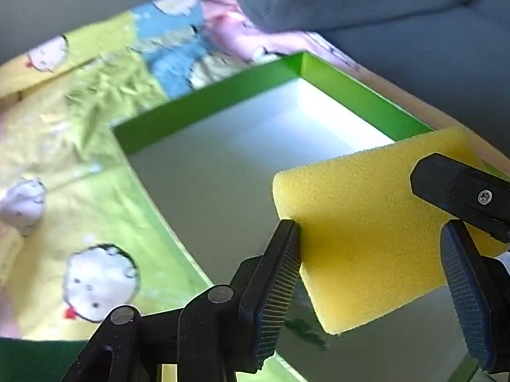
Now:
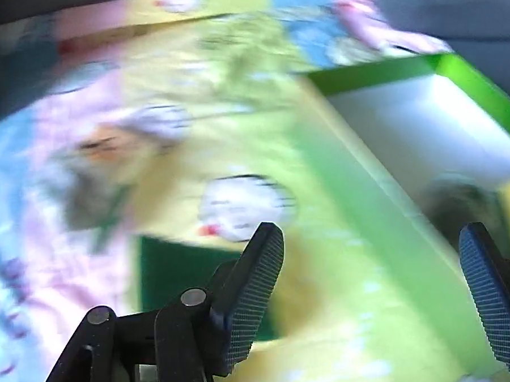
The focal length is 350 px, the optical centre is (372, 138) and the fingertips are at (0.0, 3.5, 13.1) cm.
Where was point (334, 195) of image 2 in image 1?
[175, 257]
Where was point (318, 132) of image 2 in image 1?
[140, 190]
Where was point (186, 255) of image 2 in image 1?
[36, 352]
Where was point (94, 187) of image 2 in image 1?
out of view
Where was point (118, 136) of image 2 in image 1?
out of view
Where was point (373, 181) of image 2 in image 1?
[178, 247]
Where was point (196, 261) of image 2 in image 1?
[46, 357]
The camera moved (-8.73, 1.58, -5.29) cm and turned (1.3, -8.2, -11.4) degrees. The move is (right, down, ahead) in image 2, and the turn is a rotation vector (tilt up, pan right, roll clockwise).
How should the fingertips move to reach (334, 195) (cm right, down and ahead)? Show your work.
Same point in image 1: (175, 257)
Lens distortion: too large to triangulate
Depth by eye: about 27.4 cm
Right of the camera = (x - centre x) * depth / focal length = (334 - 372) * 27.4 / 350 = -3.0 cm
Down from the camera = (y - centre y) * depth / focal length = (195 - 138) * 27.4 / 350 = 4.5 cm
From the fingertips = (right, down, depth) - fingertips = (-3.0, 4.5, 27.4) - (0.0, 3.5, 13.1) = (-3.0, 1.0, 14.3) cm
If I closed now, would that point be between the fingertips? no
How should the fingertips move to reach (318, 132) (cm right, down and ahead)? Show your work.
Same point in image 1: (140, 190)
Lens distortion: too large to triangulate
Depth by eye: about 26.3 cm
Right of the camera = (x - centre x) * depth / focal length = (318 - 372) * 26.3 / 350 = -4.1 cm
Down from the camera = (y - centre y) * depth / focal length = (132 - 138) * 26.3 / 350 = -0.5 cm
From the fingertips = (right, down, depth) - fingertips = (-4.1, -0.5, 26.3) - (0.0, 3.5, 13.1) = (-4.1, -4.0, 13.2) cm
If I closed now, would that point be between the fingertips? no
